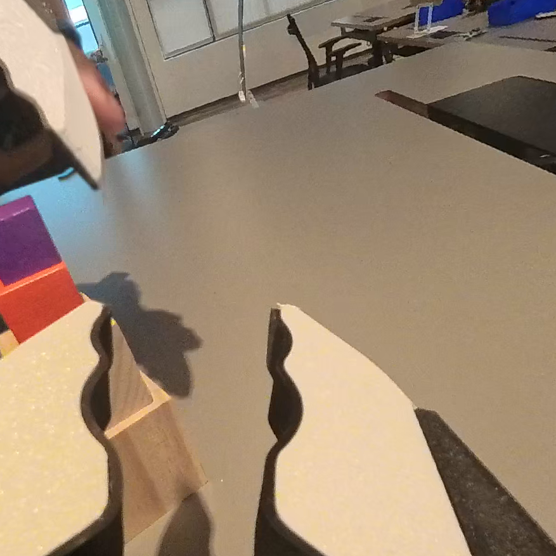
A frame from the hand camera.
Estimate the distance between the camera and the large wooden cube at <155, 456>.
Answer:
7.4 in
Estimate the distance between the camera and the spot at pixel <156, 265>.
Answer:
16.6 in
Estimate the distance between the camera and the red cube at <37, 302>.
Answer:
6.1 in
